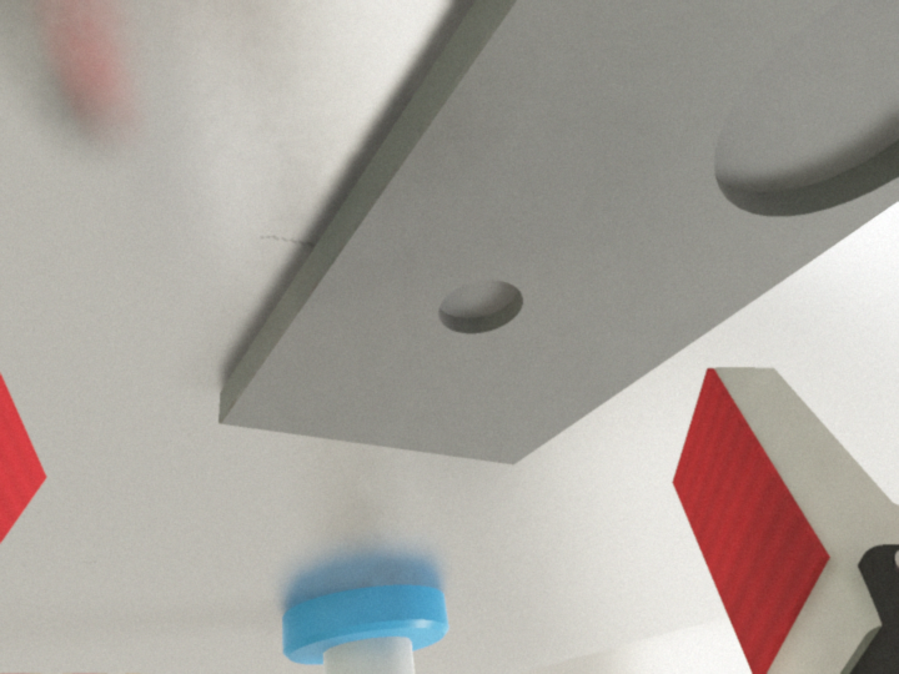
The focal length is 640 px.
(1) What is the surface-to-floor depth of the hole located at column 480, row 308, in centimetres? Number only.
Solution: 0.4
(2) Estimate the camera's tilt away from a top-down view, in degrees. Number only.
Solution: 56
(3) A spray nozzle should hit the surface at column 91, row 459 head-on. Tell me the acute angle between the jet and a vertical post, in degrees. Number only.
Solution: 0
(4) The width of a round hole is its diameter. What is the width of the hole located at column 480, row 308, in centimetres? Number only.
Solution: 1.8
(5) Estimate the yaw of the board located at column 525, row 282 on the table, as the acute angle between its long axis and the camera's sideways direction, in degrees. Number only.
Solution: 56
